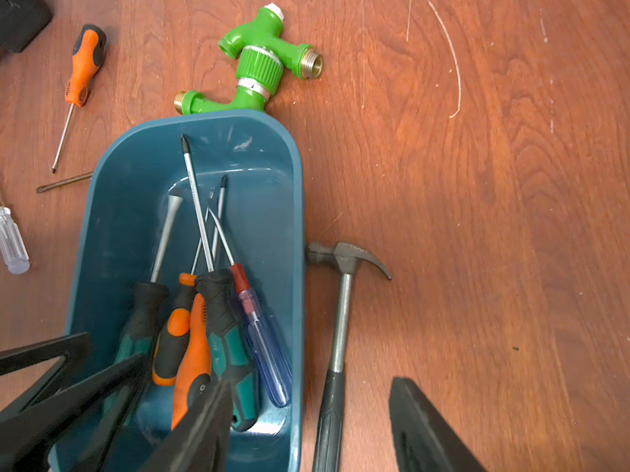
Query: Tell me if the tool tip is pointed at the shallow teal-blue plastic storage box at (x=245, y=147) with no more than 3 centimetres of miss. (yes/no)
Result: No.
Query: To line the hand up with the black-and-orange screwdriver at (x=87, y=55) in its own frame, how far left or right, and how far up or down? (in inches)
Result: To line the gripper up with the black-and-orange screwdriver at (x=87, y=55) in its own frame, it should move 10 inches to the left and 4 inches up.
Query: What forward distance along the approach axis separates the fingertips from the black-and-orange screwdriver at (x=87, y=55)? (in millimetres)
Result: 304 millimetres or so.
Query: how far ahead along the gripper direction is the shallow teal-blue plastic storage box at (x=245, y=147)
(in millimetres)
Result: The shallow teal-blue plastic storage box at (x=245, y=147): 183 millimetres.
